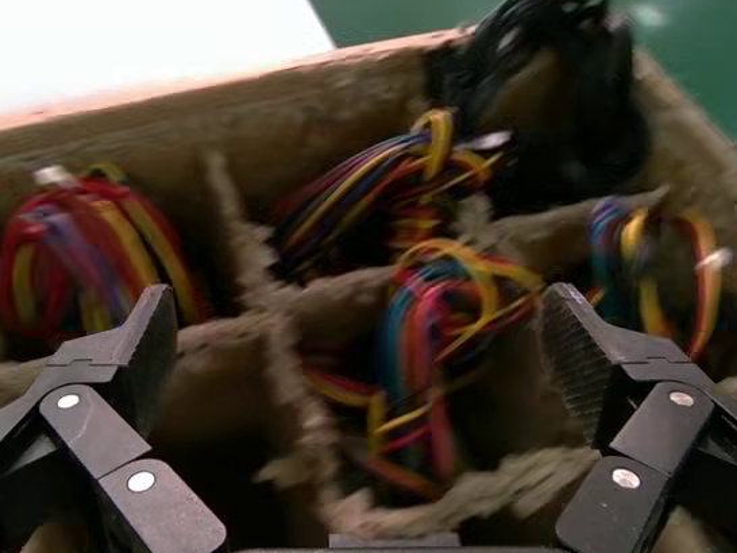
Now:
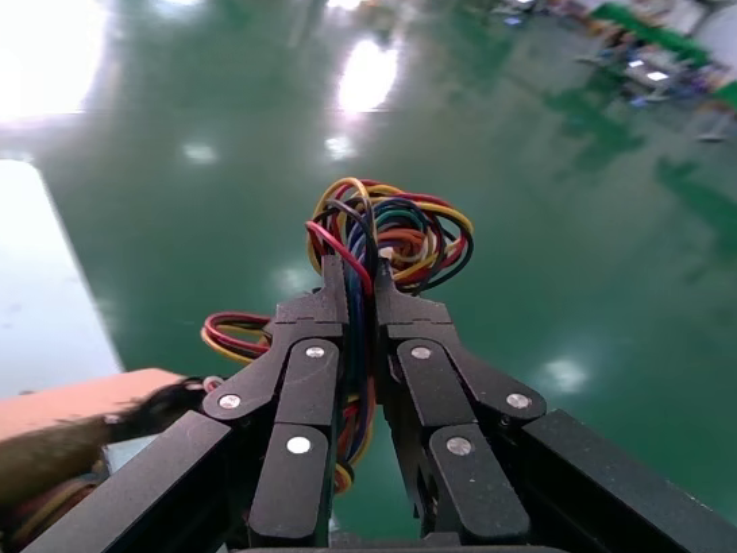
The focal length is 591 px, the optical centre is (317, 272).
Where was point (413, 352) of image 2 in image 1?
on the gripper
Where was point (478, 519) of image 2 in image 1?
on the gripper
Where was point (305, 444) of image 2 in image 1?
on the gripper
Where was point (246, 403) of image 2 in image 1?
on the gripper
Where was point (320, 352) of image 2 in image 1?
on the gripper
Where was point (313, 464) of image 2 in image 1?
on the gripper
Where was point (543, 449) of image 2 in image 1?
on the gripper
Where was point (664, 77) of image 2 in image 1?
out of view
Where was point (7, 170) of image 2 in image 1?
out of view
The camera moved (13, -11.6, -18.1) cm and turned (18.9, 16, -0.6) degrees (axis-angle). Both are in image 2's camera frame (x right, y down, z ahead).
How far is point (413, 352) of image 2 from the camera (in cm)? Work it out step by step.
In image 1: it moves with the camera, so can't triangulate
Estimated depth ≈ 11.4 cm
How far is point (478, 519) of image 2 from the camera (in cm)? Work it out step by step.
In image 1: it moves with the camera, so can't triangulate
Estimated depth ≈ 7.4 cm
